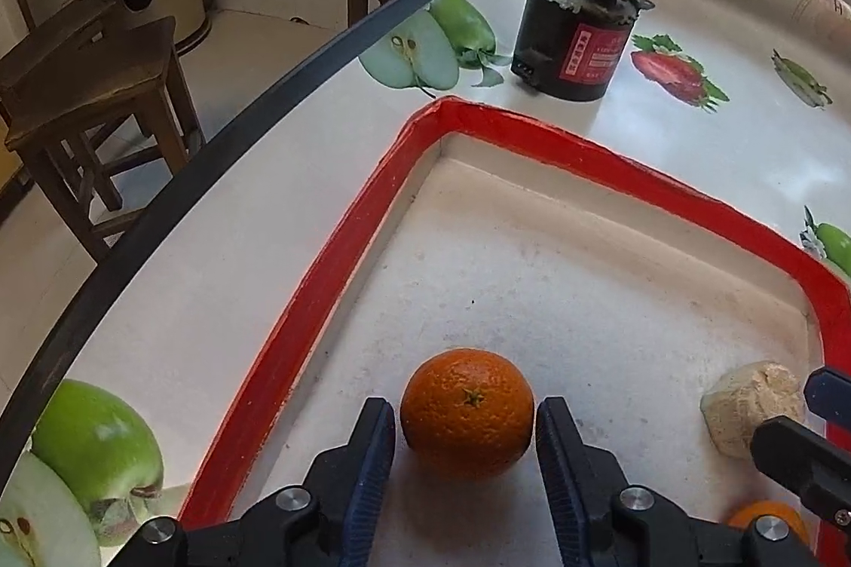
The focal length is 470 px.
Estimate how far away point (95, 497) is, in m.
0.098
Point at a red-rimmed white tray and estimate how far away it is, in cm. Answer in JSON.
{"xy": [548, 140], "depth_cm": 16.9}
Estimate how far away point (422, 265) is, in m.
0.163
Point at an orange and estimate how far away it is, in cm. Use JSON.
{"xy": [466, 412], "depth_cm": 10.6}
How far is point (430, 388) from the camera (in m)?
0.110
